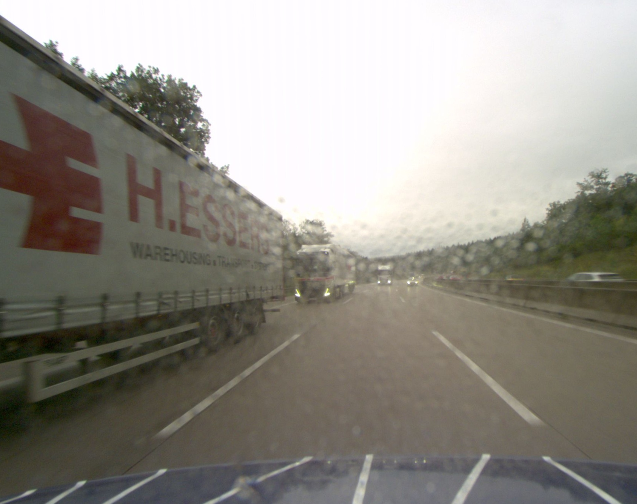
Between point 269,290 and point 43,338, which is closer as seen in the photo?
point 43,338

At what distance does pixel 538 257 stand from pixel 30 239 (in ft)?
280

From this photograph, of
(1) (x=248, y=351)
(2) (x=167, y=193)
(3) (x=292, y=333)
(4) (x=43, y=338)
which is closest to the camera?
(4) (x=43, y=338)

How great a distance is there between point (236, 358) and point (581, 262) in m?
63.7

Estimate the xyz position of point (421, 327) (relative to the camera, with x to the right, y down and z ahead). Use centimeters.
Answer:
(342, 247, 1075)

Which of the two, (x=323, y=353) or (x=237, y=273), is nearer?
(x=323, y=353)

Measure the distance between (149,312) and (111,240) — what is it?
121cm

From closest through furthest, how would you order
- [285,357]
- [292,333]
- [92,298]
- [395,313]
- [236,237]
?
[92,298] < [285,357] < [236,237] < [292,333] < [395,313]

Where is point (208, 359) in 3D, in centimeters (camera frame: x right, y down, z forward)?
(-218, 224, 740)

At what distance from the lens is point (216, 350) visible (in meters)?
7.61

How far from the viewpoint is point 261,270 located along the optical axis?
418 inches

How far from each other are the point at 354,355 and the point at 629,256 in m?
52.7

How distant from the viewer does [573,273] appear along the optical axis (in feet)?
159

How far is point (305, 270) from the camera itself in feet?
78.0

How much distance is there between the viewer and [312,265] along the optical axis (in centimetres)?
2458

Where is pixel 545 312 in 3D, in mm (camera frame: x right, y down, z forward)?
(8996, 2369, 12271)

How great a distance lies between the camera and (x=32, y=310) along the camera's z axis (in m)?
3.80

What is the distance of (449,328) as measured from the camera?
10.3 metres

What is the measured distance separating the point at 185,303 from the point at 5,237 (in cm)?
303

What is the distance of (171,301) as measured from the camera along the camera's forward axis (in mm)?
6051

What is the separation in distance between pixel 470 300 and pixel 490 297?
2.01 metres

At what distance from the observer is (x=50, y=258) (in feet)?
13.3

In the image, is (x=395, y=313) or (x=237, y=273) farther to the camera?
(x=395, y=313)
